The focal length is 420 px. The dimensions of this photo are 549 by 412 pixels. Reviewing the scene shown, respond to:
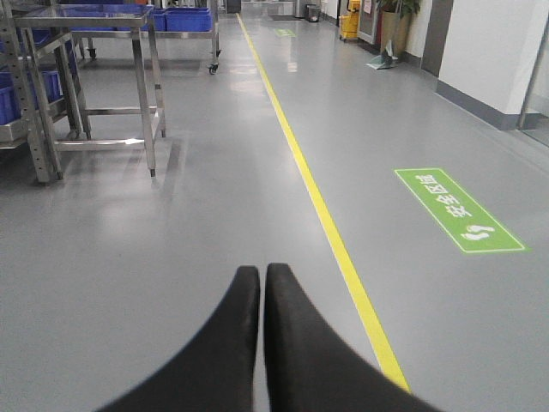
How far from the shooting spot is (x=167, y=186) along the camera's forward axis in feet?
7.038

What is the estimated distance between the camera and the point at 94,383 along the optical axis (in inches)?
45.05

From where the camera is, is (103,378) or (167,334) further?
(167,334)

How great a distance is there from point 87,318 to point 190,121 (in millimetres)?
1884

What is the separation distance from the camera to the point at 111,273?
5.067ft

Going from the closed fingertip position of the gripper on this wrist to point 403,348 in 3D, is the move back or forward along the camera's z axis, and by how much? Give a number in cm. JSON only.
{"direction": "forward", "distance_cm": 114.1}

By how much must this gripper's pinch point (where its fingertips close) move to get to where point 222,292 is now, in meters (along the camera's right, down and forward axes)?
(-0.146, 0.334, 1.342)

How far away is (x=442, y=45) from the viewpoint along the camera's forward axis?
4159 mm

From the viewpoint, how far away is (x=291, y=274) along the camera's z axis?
0.113m

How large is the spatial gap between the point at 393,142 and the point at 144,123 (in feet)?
5.076

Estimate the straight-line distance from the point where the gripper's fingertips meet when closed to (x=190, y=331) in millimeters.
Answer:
1275

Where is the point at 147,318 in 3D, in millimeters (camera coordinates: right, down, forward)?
(-373, 419, 1350)

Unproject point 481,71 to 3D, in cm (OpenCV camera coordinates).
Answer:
(159.8, -84.9, 315.3)

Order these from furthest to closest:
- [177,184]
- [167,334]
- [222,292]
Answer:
1. [177,184]
2. [222,292]
3. [167,334]

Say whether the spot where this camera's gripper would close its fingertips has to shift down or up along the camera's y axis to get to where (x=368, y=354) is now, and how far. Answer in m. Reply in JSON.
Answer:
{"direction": "down", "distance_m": 0.459}

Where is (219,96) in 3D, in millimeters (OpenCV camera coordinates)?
(-385, -762, 3584)

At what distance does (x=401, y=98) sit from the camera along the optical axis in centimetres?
362.9

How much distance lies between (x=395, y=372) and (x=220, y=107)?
2.511 metres

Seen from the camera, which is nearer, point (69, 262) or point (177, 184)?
point (69, 262)

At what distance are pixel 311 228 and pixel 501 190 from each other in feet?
3.519

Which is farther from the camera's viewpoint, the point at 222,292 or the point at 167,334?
the point at 222,292

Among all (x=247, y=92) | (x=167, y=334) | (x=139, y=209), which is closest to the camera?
(x=167, y=334)

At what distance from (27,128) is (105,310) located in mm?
1073

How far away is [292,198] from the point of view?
2.054 meters

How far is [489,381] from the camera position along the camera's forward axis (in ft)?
3.826

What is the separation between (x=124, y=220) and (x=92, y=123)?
135.0cm

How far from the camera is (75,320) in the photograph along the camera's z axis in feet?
4.406
